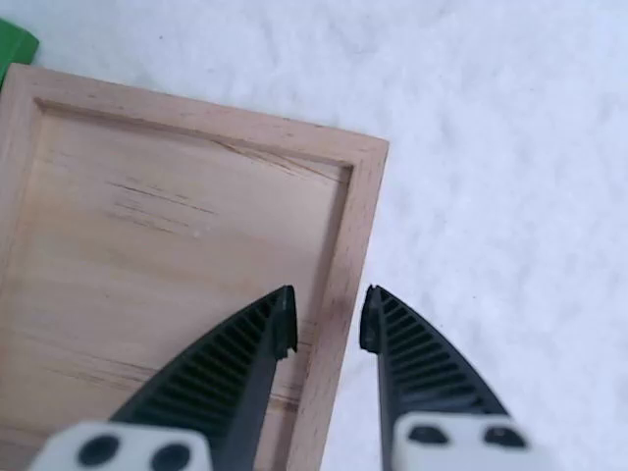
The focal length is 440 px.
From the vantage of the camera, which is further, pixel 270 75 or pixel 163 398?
pixel 270 75

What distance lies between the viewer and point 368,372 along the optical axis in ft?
0.475

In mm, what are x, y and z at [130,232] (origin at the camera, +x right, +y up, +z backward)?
(-60, 1, -138)

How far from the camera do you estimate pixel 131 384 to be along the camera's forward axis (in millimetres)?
138

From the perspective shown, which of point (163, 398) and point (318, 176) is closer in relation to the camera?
point (163, 398)

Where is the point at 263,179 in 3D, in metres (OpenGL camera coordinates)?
(-0.019, 0.018, -0.139)

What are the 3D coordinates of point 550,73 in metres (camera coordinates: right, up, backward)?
(0.074, 0.053, -0.145)

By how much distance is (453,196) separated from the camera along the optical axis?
14.4 cm

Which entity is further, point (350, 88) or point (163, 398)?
point (350, 88)

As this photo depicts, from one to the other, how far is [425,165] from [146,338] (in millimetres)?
104

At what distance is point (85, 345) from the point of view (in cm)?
13.8

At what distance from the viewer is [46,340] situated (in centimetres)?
13.7

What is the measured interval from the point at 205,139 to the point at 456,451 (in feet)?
0.360

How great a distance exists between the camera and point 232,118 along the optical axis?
0.136 metres

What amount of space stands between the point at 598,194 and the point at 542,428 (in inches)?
3.11

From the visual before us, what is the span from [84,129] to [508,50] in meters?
0.137

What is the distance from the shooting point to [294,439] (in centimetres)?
13.9

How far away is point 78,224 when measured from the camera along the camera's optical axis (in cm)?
13.7

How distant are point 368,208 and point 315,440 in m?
0.074

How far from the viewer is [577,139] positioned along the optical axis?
146mm
